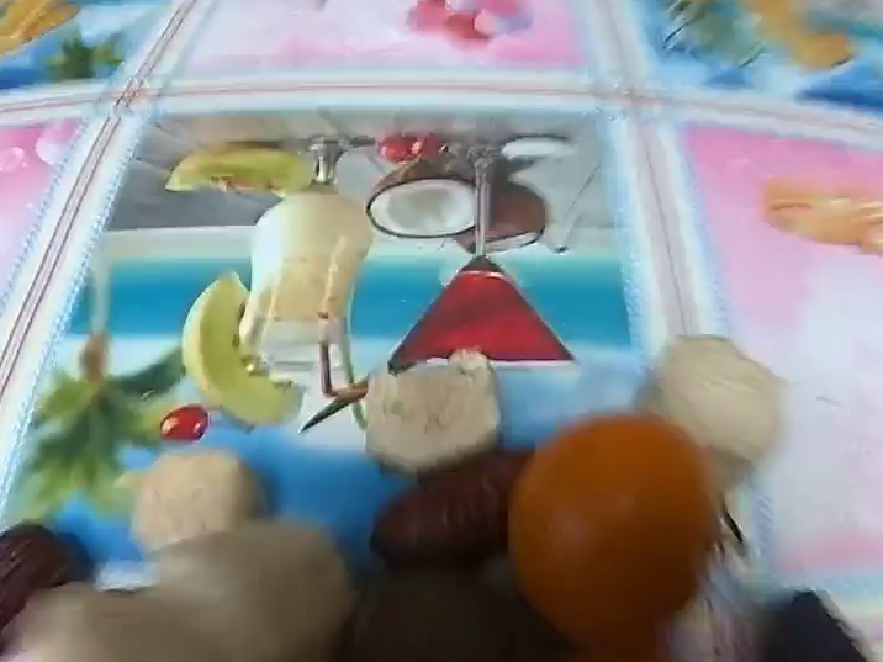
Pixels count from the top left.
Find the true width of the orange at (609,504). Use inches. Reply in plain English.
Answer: The width of the orange at (609,504) is 1.1 inches.
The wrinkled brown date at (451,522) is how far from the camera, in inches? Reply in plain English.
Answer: The picture puts the wrinkled brown date at (451,522) at a depth of 4.5 inches.
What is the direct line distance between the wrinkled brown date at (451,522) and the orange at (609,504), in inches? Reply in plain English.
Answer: The segment joining the wrinkled brown date at (451,522) and the orange at (609,504) has a length of 1.0 inches.
